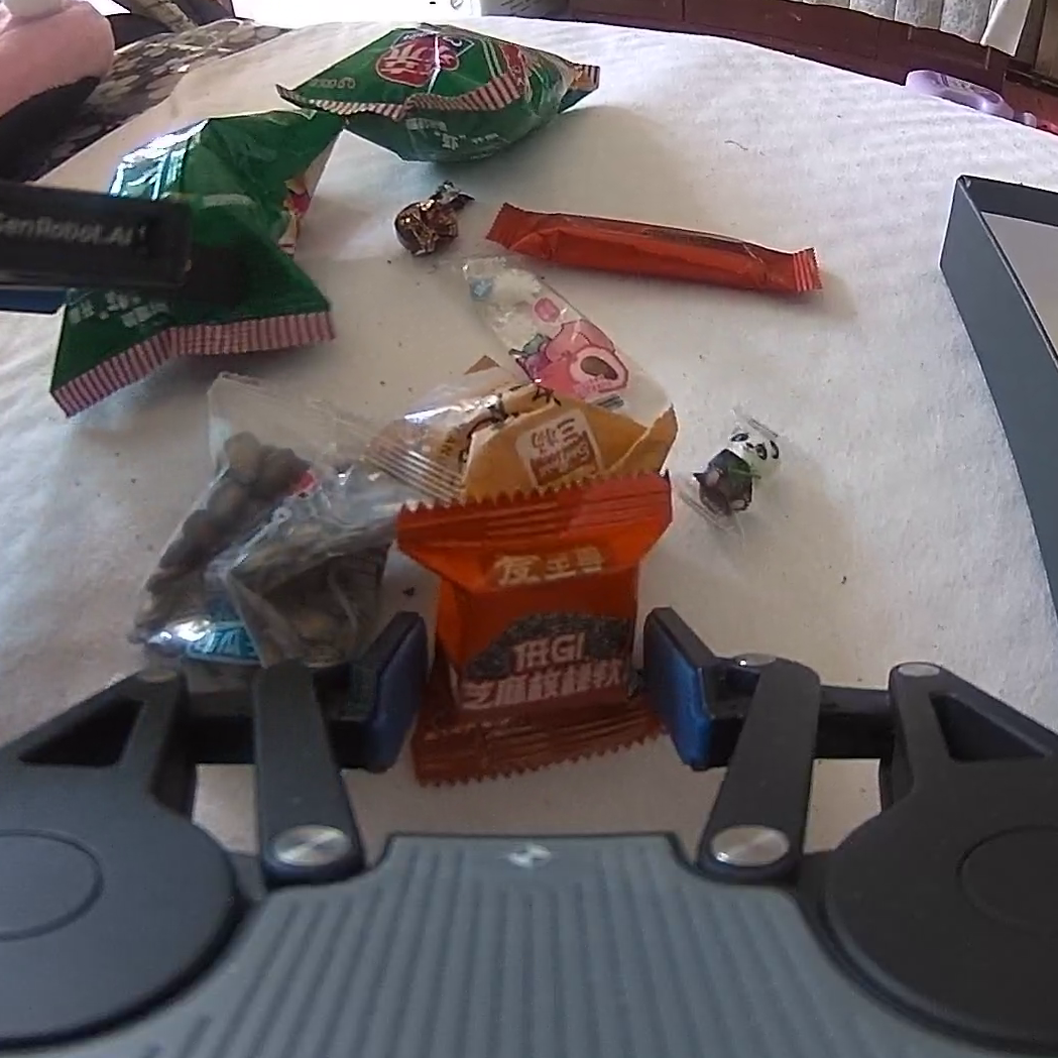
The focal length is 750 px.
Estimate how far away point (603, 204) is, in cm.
30.7
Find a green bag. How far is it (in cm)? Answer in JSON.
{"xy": [428, 94], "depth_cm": 29.1}
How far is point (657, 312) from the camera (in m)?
0.255
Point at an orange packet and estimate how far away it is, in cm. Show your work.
Pixel: (568, 239)
Endpoints: (491, 227), (819, 275)
Span in the image = √((819 - 491)² + (275 - 227)²) = 331 px
Real span ≈ 12.3 cm
Depth = focal length · real span / span in the image = 750 · 12.3 / 331 = 27.9 cm
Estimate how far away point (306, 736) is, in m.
0.074
